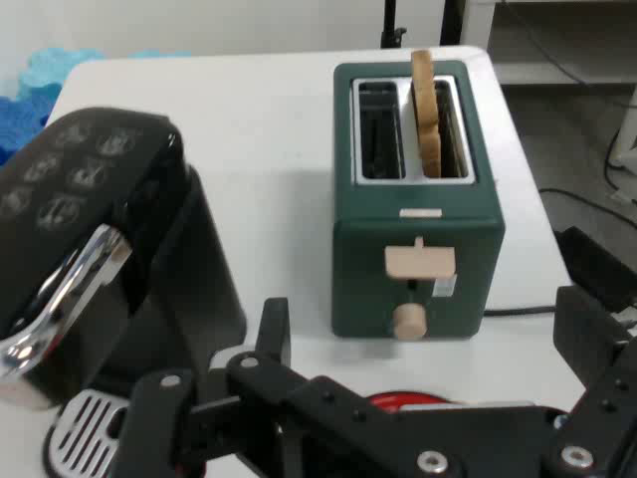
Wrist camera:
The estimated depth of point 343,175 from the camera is 0.48m.
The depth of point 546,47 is 1.54m.
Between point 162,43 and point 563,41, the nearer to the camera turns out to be point 162,43.
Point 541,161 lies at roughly 1.52m from the camera.
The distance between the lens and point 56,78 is 1.12m.
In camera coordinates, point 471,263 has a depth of 0.46m.
